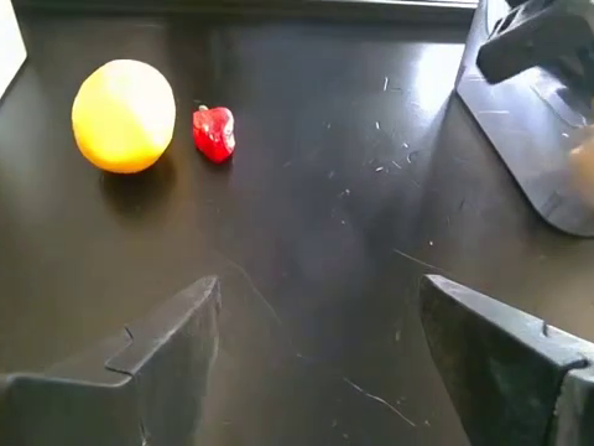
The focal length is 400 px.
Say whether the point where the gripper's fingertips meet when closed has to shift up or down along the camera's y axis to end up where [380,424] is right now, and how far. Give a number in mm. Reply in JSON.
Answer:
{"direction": "down", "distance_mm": 67}

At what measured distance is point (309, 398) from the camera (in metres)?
0.175

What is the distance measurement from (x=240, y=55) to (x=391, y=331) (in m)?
0.271

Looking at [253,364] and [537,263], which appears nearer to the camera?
[253,364]

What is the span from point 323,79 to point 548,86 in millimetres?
165

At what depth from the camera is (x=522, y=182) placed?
10.60 inches

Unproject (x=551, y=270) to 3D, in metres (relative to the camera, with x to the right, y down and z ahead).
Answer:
(0.147, 0.028, 0.233)

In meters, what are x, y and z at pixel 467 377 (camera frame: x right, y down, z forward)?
(0.036, 0.032, 0.084)

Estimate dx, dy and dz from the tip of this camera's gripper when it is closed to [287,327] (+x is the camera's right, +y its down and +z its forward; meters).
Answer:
(-0.013, 0.032, 0.086)

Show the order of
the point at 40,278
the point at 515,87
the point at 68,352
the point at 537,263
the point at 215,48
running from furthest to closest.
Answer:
the point at 215,48 > the point at 515,87 > the point at 537,263 > the point at 40,278 > the point at 68,352

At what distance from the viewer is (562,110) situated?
0.767 ft

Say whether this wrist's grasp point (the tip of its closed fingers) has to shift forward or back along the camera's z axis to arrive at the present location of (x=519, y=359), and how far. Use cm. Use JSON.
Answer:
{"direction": "back", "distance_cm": 4.0}

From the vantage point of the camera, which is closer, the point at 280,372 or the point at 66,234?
the point at 280,372

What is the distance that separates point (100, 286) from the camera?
0.199 meters

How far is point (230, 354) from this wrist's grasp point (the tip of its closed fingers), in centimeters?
9.4

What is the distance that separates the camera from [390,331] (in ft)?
0.654

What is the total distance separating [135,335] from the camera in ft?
0.228

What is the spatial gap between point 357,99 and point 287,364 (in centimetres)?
22.3

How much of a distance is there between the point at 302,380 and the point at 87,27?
363 millimetres

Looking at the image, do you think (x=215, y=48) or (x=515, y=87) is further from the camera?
(x=215, y=48)

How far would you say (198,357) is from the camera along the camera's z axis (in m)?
0.085

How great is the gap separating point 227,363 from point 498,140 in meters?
0.242

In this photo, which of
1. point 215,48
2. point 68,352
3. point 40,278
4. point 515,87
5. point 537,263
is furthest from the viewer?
point 215,48

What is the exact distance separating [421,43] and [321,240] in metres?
0.271

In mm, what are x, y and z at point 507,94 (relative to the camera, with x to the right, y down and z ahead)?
(143, -87, 275)

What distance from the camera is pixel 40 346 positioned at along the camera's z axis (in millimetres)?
178

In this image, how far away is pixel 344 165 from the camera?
0.897ft
